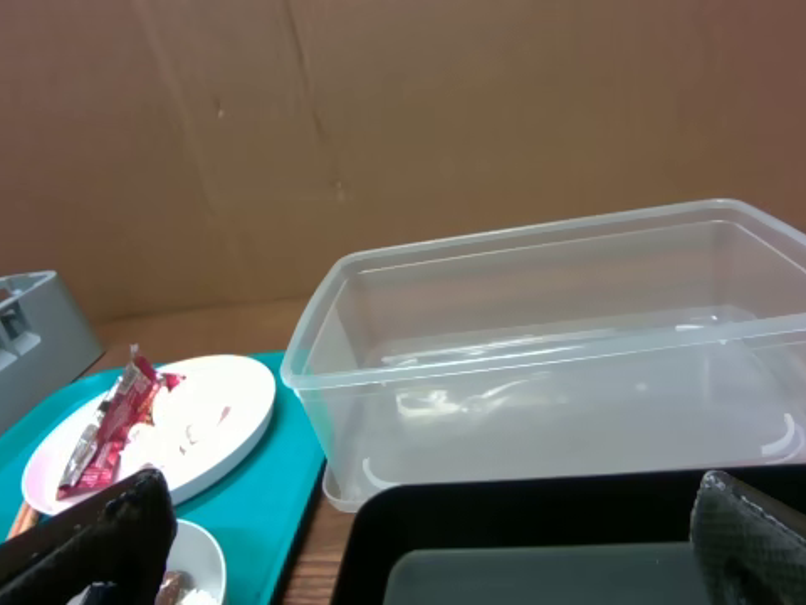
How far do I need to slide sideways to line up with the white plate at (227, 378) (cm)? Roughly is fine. 18cm to the left.
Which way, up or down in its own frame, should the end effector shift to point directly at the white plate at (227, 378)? Down.
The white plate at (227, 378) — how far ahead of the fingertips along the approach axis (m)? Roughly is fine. 0.33m.
